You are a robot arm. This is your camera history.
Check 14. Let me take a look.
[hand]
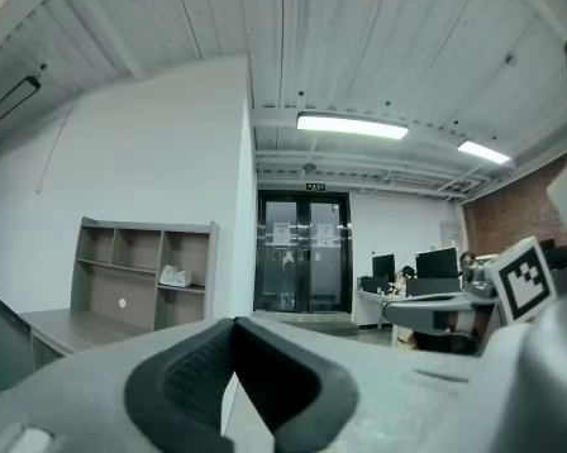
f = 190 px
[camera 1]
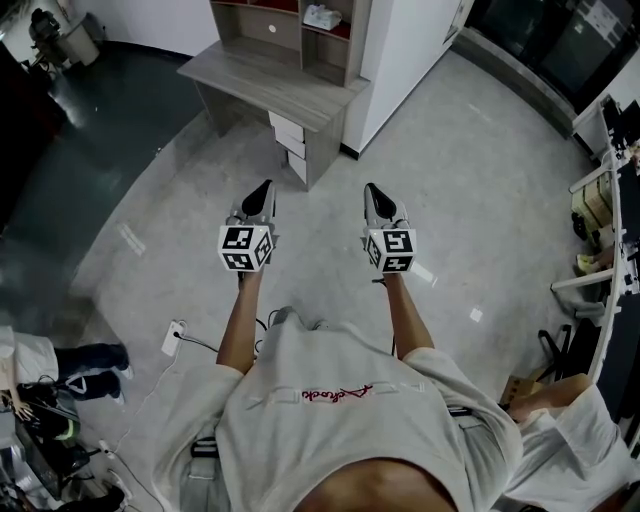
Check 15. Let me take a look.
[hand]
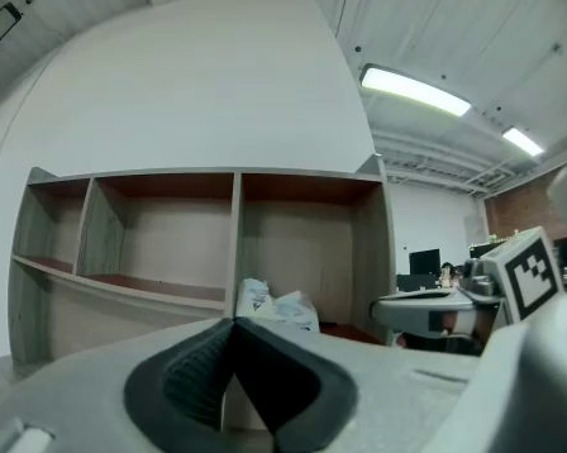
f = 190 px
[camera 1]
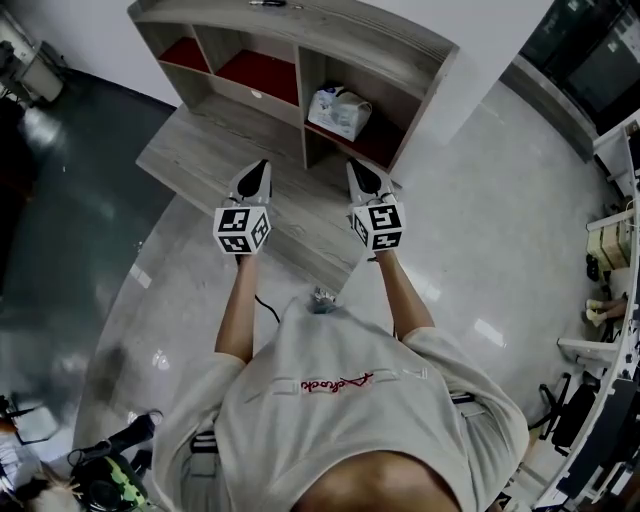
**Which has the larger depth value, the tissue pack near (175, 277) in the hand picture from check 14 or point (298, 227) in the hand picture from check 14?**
point (298, 227) in the hand picture from check 14

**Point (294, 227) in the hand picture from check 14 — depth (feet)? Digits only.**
12.5

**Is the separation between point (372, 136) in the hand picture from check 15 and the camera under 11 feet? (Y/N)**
Y

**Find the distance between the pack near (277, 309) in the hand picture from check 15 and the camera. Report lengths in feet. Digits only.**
0.9

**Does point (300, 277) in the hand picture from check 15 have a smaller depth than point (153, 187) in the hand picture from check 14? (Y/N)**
Y

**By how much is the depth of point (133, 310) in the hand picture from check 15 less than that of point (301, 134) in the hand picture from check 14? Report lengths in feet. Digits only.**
7.2

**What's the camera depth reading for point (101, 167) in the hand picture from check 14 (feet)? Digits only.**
3.1

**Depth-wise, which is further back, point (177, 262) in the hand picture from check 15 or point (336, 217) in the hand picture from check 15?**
point (336, 217) in the hand picture from check 15

